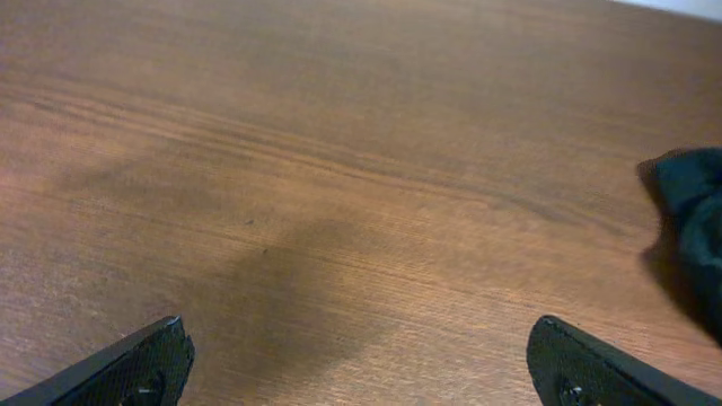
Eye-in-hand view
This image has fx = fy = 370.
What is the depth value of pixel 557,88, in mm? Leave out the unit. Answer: 378
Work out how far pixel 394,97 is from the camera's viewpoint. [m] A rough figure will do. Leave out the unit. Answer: 0.34
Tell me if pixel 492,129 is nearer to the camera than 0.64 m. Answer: yes
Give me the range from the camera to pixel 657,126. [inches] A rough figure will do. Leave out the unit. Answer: 14
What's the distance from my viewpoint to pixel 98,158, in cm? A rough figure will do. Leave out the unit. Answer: 26
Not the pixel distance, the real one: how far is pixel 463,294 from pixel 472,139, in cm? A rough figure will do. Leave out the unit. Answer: 15
